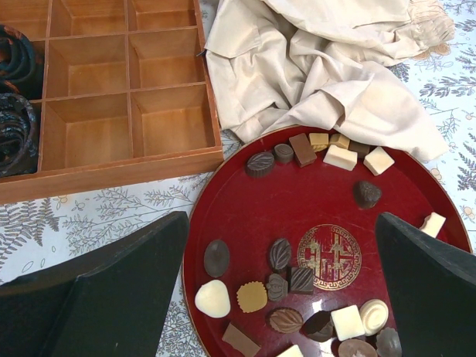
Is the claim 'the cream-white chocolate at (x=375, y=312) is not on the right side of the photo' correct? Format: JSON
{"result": "no"}
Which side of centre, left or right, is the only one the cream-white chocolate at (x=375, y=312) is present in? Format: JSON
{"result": "right"}
